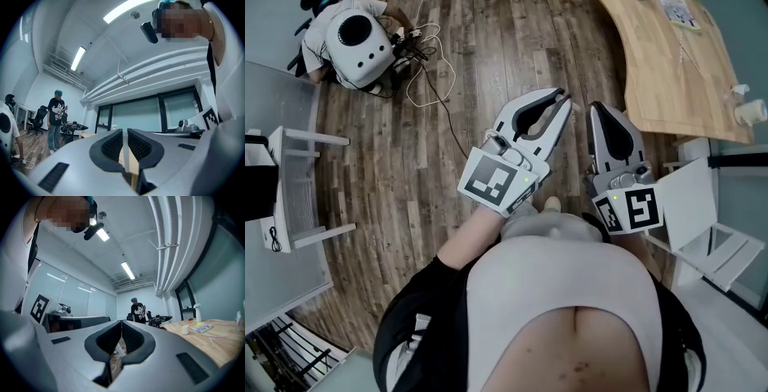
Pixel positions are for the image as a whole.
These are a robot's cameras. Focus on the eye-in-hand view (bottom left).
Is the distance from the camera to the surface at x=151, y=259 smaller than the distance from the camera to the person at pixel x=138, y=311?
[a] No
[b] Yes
[a] No
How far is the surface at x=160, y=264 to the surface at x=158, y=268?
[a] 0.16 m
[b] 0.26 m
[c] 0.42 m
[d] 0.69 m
[a] 0.16 m
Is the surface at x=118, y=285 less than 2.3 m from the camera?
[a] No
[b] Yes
[a] No
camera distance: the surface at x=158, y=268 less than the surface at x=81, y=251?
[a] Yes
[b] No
[a] Yes
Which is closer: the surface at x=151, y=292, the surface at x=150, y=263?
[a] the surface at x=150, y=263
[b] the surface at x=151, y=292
[a] the surface at x=150, y=263
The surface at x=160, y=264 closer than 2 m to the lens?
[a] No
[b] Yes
[b] Yes
